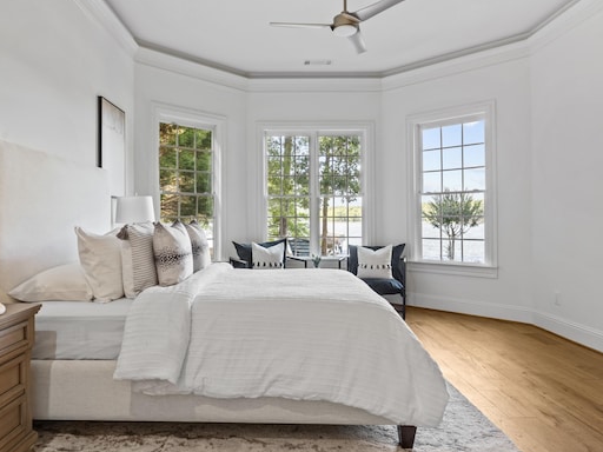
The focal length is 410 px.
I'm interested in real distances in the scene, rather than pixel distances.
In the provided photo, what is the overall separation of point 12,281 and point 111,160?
1832mm

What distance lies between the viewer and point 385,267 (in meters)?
4.82

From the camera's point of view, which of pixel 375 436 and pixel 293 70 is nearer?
pixel 375 436

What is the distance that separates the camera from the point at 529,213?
4591 mm

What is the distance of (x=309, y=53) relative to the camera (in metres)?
4.75

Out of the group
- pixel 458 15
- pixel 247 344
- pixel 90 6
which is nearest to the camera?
pixel 247 344

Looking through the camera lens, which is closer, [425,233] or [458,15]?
[458,15]

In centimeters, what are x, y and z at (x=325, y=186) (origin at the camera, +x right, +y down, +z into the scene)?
(32, -54, 555)

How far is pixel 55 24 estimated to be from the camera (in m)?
2.80

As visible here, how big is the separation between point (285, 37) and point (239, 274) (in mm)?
2799

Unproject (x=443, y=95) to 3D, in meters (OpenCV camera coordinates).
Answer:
(1.73, -1.59, 5.11)

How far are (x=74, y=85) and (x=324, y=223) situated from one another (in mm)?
3415

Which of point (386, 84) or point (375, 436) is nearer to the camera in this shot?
point (375, 436)

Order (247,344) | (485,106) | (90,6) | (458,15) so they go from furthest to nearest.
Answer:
(485,106), (458,15), (90,6), (247,344)

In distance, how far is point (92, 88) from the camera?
334cm

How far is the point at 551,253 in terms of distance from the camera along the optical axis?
4.27 m

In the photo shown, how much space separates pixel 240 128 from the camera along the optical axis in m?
5.29

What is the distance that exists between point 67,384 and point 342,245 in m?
4.02

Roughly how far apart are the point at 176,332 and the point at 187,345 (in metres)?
0.09

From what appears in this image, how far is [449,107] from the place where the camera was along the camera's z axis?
5058 mm

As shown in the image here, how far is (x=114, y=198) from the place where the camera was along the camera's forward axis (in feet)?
12.2

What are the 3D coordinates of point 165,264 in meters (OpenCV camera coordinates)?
(-0.77, 0.22, 2.25)

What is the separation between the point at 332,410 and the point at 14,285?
1775 millimetres
